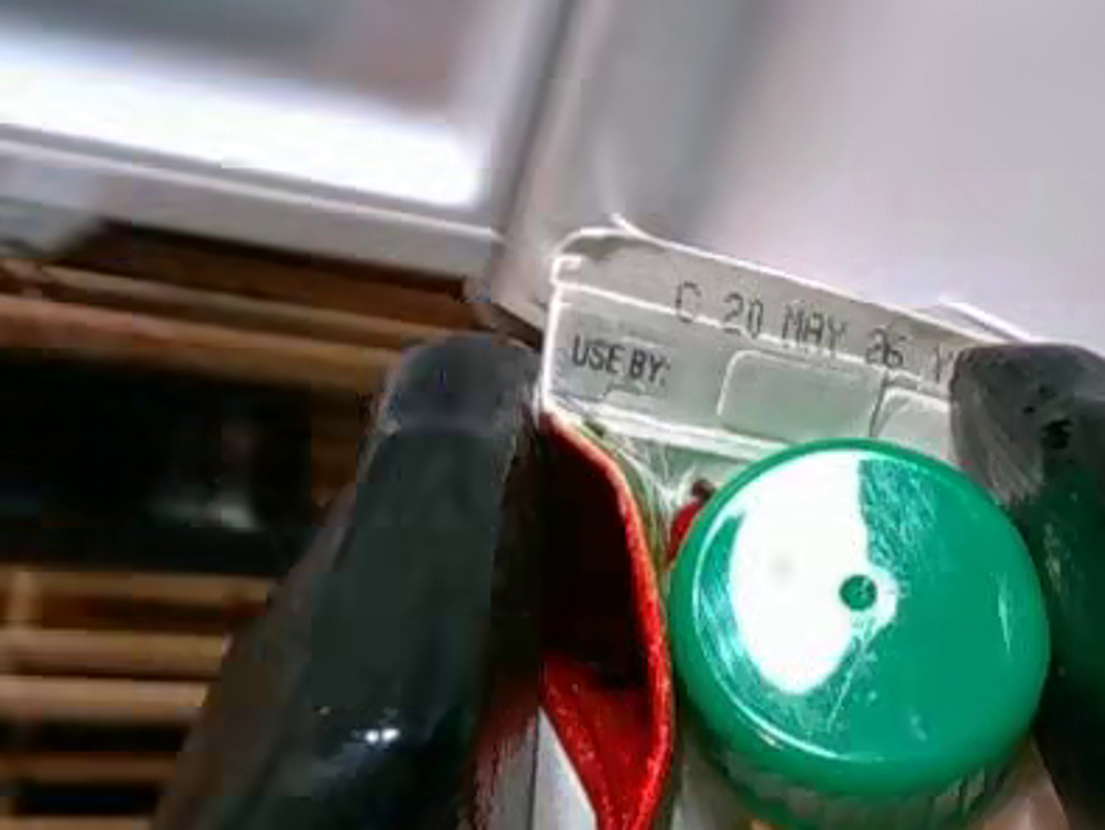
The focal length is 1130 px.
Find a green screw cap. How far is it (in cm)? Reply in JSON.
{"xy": [853, 646], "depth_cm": 7.6}
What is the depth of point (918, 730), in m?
0.072
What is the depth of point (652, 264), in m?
0.106
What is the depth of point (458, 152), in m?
0.470
